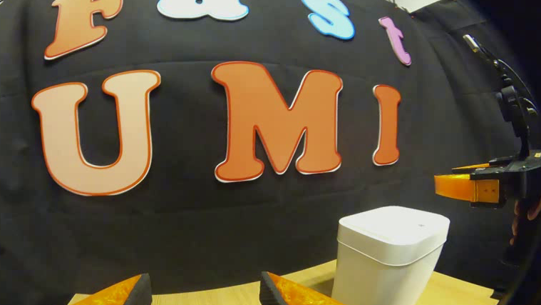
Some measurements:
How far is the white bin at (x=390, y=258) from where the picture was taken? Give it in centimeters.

31.8

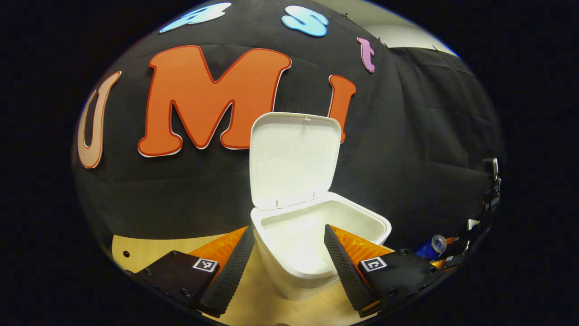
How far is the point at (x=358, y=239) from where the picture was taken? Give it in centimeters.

10.4

